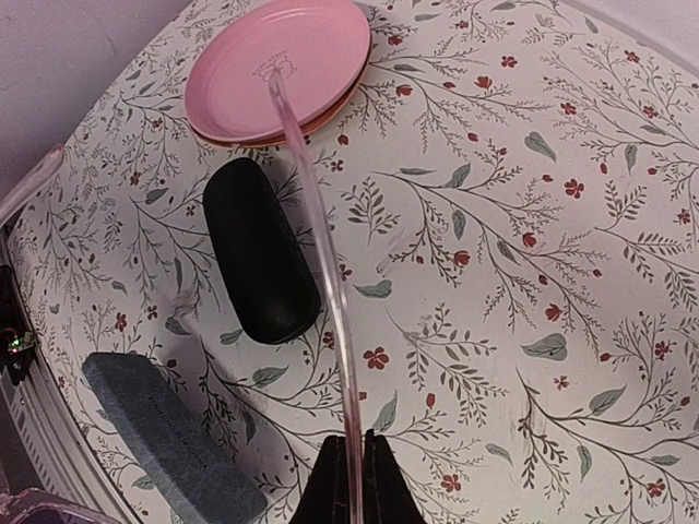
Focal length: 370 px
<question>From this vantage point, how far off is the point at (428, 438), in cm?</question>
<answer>Around 23.0 centimetres.</answer>
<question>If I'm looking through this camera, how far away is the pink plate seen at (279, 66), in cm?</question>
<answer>Around 33.7 centimetres.</answer>
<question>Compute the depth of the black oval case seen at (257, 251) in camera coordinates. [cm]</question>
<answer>Around 26.2 centimetres.</answer>
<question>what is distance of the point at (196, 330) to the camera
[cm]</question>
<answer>Around 29.5 centimetres.</answer>
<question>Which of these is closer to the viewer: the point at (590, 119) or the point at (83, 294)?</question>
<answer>The point at (590, 119).</answer>
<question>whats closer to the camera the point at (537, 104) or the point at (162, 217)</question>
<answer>The point at (537, 104).</answer>
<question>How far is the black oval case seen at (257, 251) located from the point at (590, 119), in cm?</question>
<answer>Around 29.9 centimetres.</answer>
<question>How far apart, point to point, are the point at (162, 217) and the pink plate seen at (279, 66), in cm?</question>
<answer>Around 19.3 centimetres.</answer>
